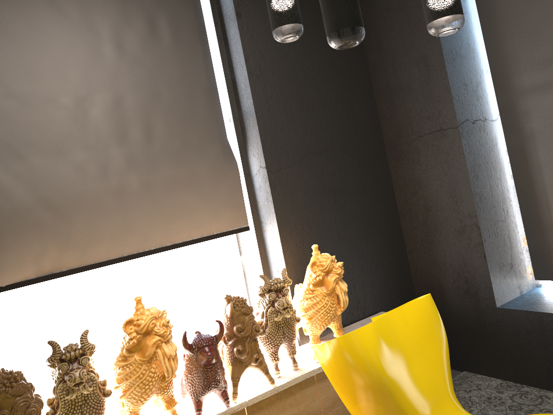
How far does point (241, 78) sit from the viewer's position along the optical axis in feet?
11.1

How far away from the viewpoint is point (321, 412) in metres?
2.96

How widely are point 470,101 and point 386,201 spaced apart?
94 centimetres

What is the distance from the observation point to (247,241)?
11.9ft

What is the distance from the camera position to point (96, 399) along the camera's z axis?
2.32 m

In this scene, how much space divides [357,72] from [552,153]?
1.45 meters

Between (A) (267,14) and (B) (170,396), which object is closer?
(B) (170,396)

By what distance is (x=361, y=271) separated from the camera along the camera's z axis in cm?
371

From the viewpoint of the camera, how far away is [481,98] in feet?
11.6

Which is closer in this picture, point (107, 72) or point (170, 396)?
point (170, 396)

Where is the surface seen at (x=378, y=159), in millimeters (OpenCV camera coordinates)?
(771, -367, 3886)

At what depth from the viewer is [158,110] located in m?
3.19

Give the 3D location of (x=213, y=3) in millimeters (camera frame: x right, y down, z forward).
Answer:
(-438, -1407, 3453)

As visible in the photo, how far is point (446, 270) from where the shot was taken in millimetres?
3696

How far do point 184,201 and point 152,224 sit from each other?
0.25m

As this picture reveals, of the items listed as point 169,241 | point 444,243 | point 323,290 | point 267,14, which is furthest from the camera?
point 444,243

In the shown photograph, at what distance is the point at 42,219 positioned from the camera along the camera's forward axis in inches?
109

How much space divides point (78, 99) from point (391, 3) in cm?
225

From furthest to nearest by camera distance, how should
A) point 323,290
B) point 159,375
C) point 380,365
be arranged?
1. point 323,290
2. point 159,375
3. point 380,365

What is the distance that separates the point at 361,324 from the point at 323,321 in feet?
2.20

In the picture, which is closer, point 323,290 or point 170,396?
point 170,396

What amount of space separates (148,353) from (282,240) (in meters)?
1.27

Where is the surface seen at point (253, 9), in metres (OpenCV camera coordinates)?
(-0.16, -1.33, 3.37)
